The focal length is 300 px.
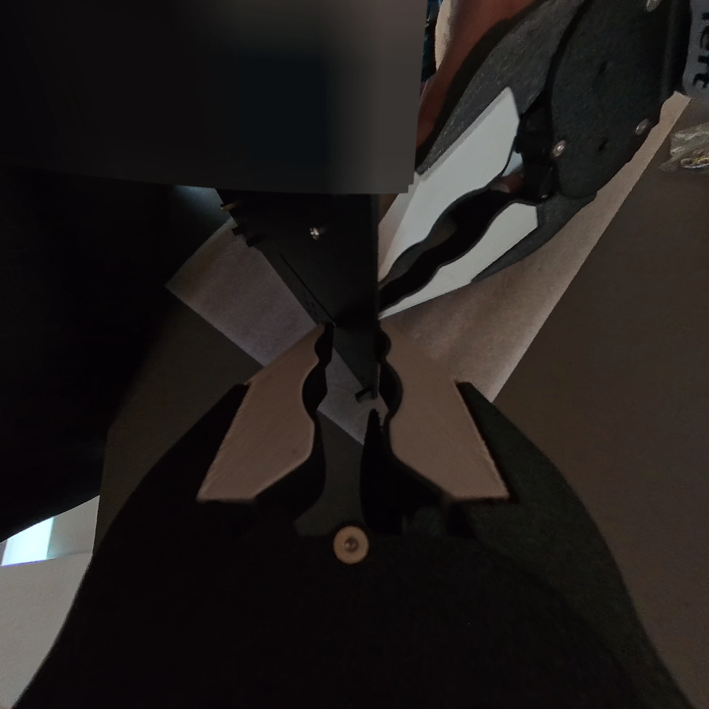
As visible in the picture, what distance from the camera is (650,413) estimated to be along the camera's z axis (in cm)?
13.2

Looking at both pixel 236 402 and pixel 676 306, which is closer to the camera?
pixel 236 402

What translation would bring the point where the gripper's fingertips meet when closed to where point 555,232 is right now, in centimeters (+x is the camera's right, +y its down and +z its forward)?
(10.5, -4.8, 0.2)

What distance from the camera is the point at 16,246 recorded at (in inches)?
6.35

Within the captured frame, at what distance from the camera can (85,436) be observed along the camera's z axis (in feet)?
0.684

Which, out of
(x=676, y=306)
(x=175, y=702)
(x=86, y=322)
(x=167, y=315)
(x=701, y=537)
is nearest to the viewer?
(x=175, y=702)

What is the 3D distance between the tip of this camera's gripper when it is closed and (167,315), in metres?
0.188

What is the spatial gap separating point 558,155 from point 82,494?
36.5 cm

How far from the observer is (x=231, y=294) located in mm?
242

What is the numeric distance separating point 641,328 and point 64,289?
32.8 centimetres

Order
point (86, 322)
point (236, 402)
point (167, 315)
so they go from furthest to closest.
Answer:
point (167, 315), point (86, 322), point (236, 402)

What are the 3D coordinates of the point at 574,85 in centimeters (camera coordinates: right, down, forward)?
(8.0, -9.8, 10.8)

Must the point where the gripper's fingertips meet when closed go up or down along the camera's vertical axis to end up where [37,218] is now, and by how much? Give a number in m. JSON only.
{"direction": "up", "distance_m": 0.062}

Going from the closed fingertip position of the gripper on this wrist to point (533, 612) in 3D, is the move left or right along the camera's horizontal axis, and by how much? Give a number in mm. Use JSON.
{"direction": "right", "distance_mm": 27}

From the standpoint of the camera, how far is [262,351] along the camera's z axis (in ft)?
0.681

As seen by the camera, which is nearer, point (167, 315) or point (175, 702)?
point (175, 702)

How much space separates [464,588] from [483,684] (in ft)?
0.033

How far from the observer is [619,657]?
0.043m

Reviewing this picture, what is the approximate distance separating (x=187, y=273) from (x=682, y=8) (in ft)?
1.038

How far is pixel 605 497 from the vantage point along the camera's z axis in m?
0.124

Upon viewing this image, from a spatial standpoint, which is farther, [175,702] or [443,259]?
[443,259]

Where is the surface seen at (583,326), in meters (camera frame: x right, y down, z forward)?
(0.120, -0.015, 0.157)

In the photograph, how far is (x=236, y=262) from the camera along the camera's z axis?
0.844ft

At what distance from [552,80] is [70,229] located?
0.262 m

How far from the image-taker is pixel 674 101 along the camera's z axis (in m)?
0.200

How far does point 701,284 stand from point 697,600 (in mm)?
140

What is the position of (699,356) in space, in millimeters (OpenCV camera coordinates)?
(158, 1, 136)
